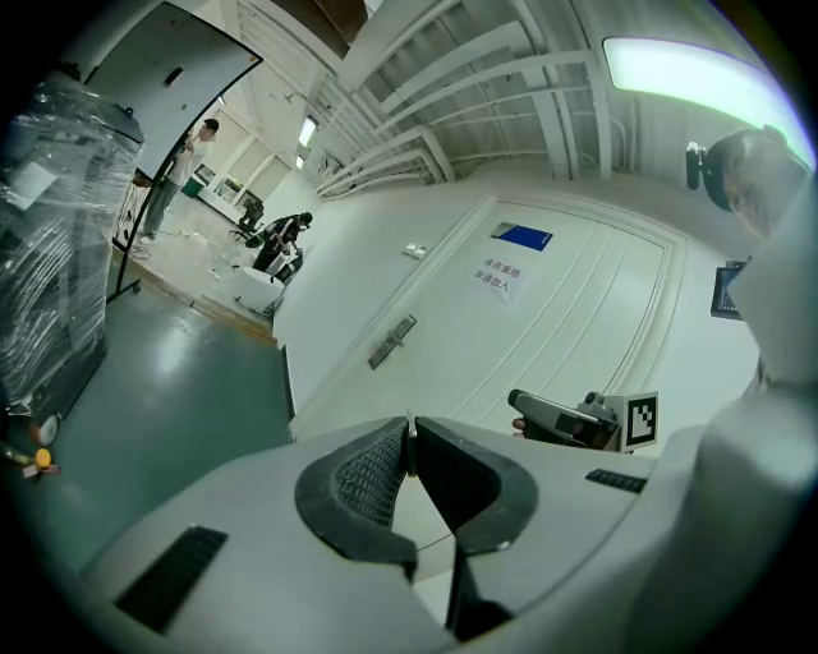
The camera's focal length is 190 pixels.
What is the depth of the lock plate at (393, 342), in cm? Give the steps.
True span ≈ 33.7 cm
Opposite edges: (373, 369), (411, 316)
Apparent span = √((411 − 373)² + (369 − 316)²) = 65 px
Depth = focal length × true span ÷ apparent span = 190 × 33.7 ÷ 65 = 98.5 cm
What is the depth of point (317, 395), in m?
1.121
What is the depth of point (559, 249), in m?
0.671
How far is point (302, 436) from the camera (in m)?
1.079
